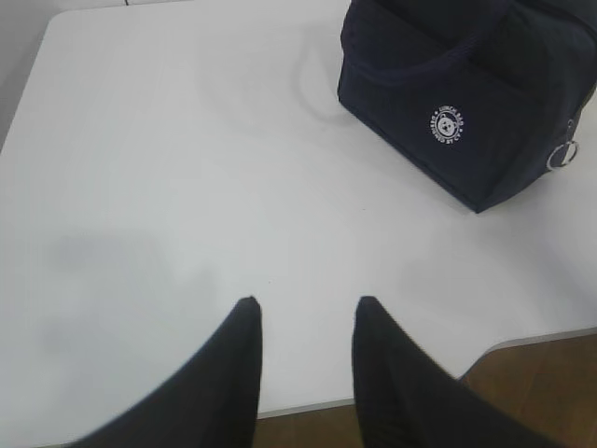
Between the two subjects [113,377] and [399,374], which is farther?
[113,377]

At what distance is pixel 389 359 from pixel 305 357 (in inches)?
11.24

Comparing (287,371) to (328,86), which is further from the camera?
(328,86)

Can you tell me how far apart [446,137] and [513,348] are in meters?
0.187

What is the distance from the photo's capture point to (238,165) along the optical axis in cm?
48.0

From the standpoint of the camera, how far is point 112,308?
1.272 ft

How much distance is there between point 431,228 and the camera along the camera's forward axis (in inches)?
16.76

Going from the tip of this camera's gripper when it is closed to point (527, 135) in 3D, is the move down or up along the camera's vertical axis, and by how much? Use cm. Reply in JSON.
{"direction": "up", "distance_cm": 8.9}

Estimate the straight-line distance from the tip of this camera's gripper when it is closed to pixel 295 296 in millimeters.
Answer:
271

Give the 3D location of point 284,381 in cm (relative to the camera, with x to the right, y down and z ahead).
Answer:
(-1.1, 13.0, 34.7)

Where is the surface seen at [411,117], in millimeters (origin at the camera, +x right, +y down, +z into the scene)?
(109, -89, 445)

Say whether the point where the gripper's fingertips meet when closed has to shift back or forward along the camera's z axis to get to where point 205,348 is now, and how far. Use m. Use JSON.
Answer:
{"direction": "back", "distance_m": 0.030}

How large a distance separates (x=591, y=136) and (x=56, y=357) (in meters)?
0.551

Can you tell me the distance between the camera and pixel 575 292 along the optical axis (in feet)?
1.256

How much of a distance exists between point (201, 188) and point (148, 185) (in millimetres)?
54

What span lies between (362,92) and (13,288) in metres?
0.379

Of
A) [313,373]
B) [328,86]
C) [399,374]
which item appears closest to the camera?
[399,374]

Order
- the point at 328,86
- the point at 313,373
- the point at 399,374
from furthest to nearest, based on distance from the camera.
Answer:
the point at 328,86 → the point at 313,373 → the point at 399,374

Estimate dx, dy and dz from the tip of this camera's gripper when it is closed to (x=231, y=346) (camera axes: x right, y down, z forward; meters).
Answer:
(-0.015, -0.005, -0.030)

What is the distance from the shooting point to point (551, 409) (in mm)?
327

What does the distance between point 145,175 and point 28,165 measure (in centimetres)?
12.9

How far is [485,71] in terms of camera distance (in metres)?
0.362

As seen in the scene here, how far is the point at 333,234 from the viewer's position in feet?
1.394

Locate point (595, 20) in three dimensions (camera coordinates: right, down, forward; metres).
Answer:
(0.217, -0.138, 0.338)

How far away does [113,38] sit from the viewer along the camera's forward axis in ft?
2.057

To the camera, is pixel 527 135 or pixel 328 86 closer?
pixel 527 135

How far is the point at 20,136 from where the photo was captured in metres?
0.516
